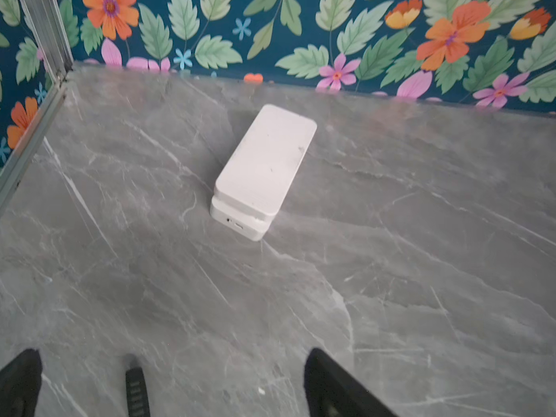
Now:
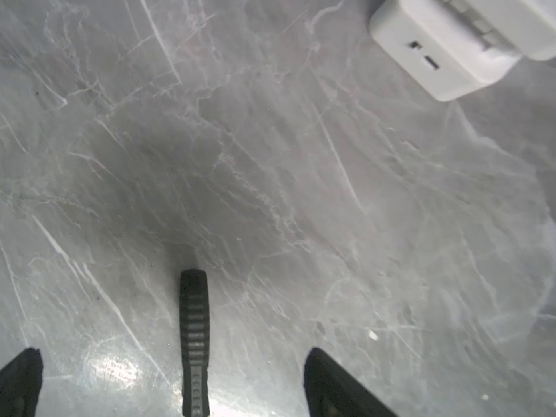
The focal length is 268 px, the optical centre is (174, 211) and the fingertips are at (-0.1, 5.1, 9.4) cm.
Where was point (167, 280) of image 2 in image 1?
[119, 383]
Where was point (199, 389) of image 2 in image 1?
out of view
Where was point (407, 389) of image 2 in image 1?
out of view
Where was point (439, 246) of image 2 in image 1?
[281, 319]
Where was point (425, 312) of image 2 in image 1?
[288, 365]
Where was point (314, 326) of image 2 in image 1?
[222, 394]
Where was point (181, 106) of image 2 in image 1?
[119, 269]
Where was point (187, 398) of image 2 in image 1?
out of view
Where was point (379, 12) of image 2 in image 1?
[211, 207]
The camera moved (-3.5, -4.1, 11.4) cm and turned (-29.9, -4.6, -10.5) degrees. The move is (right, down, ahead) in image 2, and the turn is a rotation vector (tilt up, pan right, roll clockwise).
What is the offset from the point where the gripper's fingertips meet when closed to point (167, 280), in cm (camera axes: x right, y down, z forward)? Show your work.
In image 1: (119, 383)
Lens distortion: small, but non-square pixels can throw off triangulation
Depth ≈ 15.6 cm
Right of the camera ≈ -0.4 cm
Down from the camera ≈ 3.8 cm
Offset = (right, down, depth) - fingertips = (-0.4, 3.8, 15.6) - (-0.1, 5.1, 9.4) = (-0.3, -1.3, 6.2) cm
Would closing now pinch that exact spot? no
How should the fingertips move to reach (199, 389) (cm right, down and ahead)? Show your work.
In image 1: out of view, so can't triangulate
Depth ≈ 14.3 cm
Right of the camera ≈ 1.3 cm
Down from the camera ≈ 8.9 cm
Offset = (right, down, depth) - fingertips = (1.3, 8.9, 14.3) - (-0.1, 5.1, 9.4) = (1.4, 3.8, 4.9) cm
Would closing now pinch that exact spot? no
